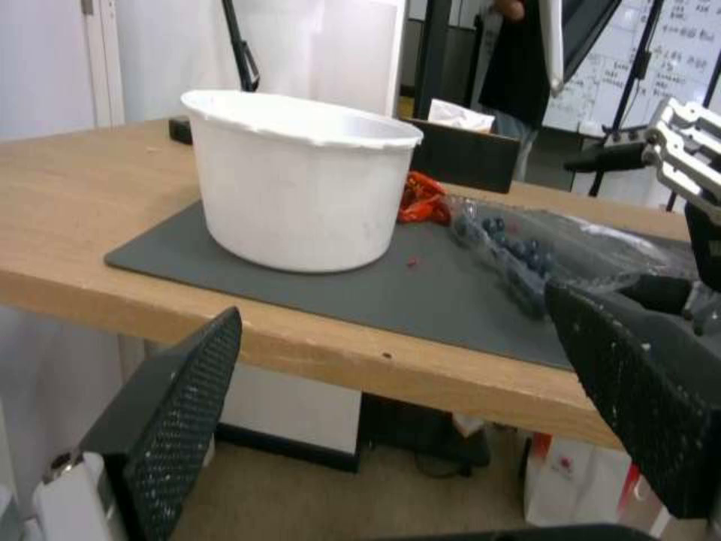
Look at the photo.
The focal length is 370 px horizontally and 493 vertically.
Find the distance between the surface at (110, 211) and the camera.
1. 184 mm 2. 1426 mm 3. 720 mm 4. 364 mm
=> 4
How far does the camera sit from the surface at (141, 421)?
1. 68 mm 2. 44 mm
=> 1
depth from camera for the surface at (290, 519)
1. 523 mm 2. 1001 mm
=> 2
